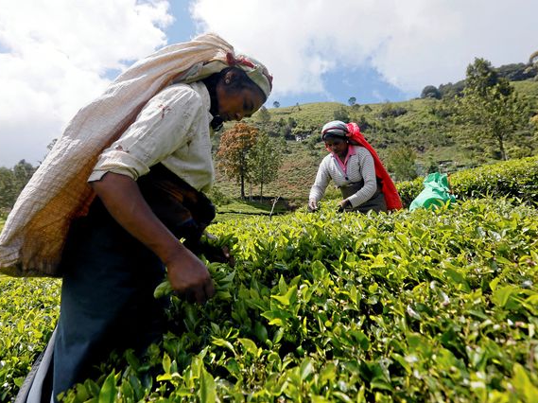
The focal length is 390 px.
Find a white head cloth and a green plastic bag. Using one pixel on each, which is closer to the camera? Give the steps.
White head cloth: pixel (84, 148), depth: about 112.7 cm
Green plastic bag: pixel (433, 192), depth: about 291.7 cm
Depths: 112.7 < 291.7
Answer: white head cloth
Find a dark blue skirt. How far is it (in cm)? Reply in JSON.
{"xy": [104, 297], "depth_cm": 114.3}
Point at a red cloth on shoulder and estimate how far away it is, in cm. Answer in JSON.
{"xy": [379, 168], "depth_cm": 278.6}
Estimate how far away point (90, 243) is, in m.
1.172
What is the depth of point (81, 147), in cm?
112.7
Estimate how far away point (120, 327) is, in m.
1.157
